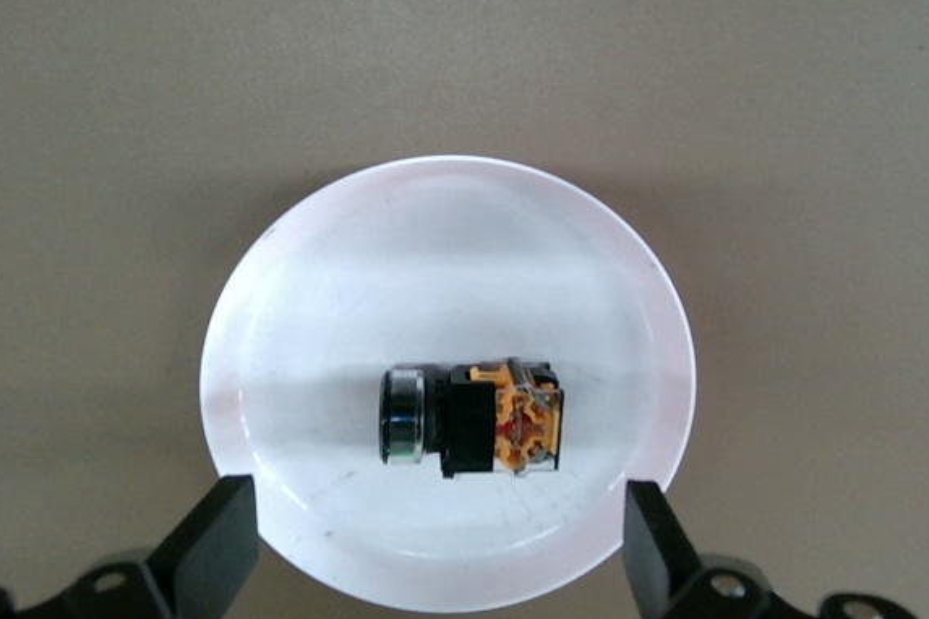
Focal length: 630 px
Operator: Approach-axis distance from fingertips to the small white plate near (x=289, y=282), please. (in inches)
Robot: 3.1 inches
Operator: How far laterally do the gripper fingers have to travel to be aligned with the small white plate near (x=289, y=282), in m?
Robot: left by 0.063 metres
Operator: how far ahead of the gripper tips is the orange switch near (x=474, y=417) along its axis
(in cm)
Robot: 6.1 centimetres
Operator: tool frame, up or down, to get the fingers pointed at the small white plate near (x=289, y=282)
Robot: up
